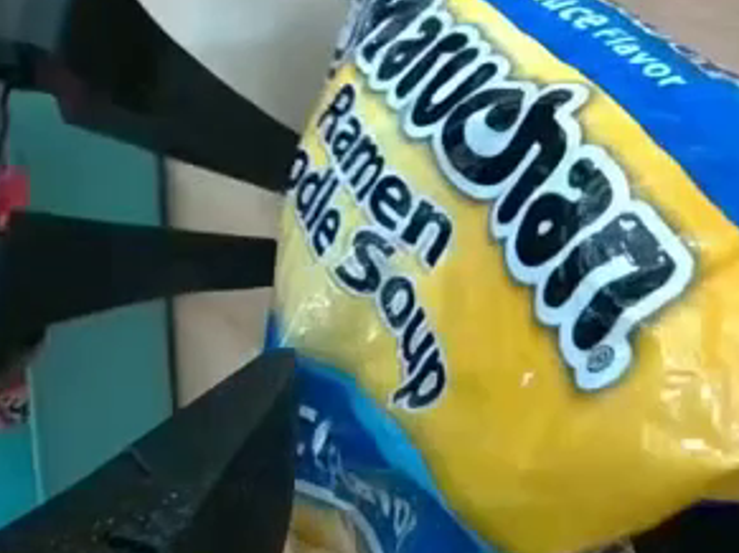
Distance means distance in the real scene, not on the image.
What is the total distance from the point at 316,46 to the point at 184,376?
0.13 meters

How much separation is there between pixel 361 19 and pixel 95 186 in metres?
0.15

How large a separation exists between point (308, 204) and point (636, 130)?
0.157ft

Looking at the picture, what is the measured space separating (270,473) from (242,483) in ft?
0.04

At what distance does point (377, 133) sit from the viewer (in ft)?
0.34

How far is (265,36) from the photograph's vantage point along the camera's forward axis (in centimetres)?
21.5

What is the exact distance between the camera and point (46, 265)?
14.0cm

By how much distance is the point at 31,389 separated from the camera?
24.1cm

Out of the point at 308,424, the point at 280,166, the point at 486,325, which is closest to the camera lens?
the point at 486,325

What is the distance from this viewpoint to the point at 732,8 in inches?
4.49

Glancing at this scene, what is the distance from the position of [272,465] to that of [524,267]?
3.5cm

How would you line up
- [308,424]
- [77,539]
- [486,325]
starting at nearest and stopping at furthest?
[77,539] → [486,325] → [308,424]

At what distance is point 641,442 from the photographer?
0.07 meters

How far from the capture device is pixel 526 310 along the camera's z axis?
0.265 ft

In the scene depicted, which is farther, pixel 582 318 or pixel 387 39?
pixel 387 39

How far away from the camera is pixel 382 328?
0.10 metres

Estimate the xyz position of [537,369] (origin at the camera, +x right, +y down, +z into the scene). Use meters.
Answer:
(0.016, 0.009, 0.079)

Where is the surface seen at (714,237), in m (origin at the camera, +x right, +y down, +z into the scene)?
(0.029, -0.003, 0.069)

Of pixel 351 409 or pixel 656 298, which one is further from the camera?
pixel 351 409

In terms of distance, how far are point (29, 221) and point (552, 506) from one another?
3.89 inches

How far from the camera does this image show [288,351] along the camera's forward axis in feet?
0.35

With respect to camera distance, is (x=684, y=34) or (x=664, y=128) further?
(x=684, y=34)

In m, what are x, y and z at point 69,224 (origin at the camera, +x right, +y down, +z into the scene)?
(-0.051, -0.009, 0.141)
